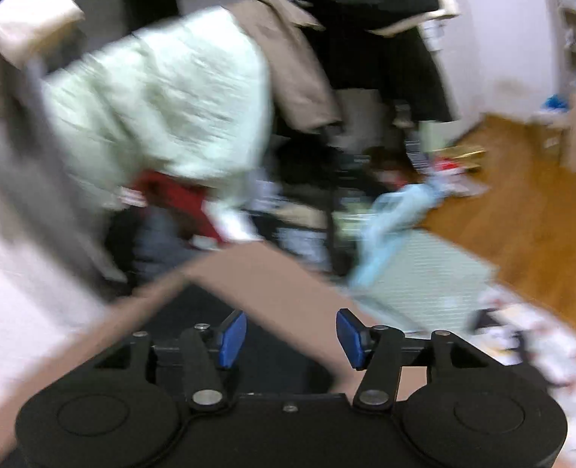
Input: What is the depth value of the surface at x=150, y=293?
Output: The surface at x=150, y=293 sits about 33.2 cm away.
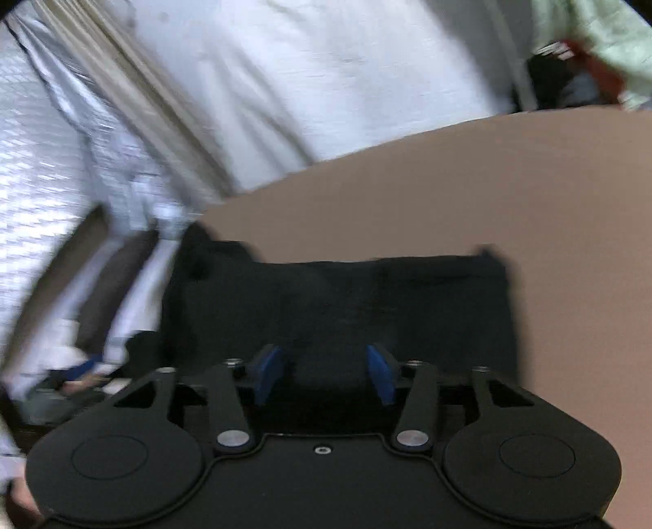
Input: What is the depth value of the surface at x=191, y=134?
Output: The surface at x=191, y=134 sits about 112.1 cm away.
